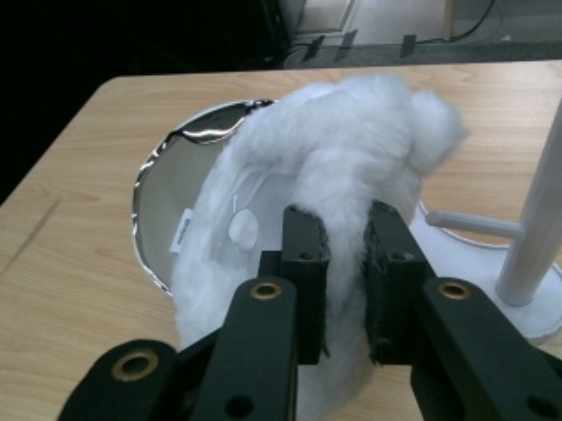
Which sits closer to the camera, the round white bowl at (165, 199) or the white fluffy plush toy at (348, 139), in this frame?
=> the white fluffy plush toy
